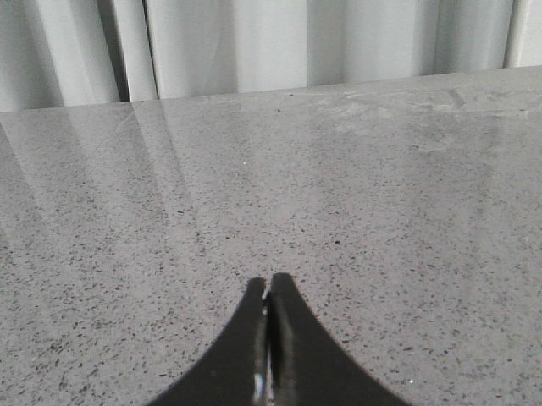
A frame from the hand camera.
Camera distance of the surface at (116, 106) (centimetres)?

61.8 cm.

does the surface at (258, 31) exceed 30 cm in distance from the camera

Yes.

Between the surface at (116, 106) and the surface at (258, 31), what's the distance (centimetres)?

23.6 cm.

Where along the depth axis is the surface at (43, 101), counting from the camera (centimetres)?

67.1 cm.

